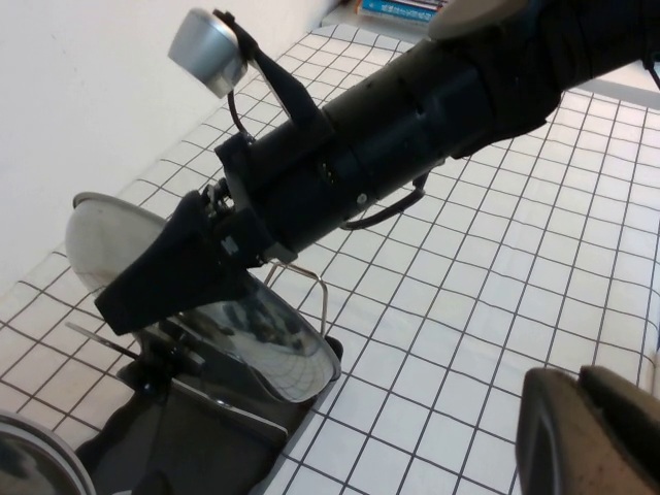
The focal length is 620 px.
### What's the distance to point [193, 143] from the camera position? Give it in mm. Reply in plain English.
Looking through the camera, point [193, 143] is about 891 mm away.

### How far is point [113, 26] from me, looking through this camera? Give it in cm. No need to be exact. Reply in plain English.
From where the picture was taken, point [113, 26] is about 68 cm away.

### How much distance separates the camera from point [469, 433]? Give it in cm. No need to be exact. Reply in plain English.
Looking through the camera, point [469, 433] is about 56 cm away.

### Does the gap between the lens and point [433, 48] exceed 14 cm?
yes

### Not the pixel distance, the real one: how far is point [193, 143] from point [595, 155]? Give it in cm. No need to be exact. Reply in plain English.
Point [193, 143] and point [595, 155] are 58 cm apart.

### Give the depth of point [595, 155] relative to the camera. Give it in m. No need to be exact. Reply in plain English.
In camera coordinates, point [595, 155] has a depth of 0.90 m.

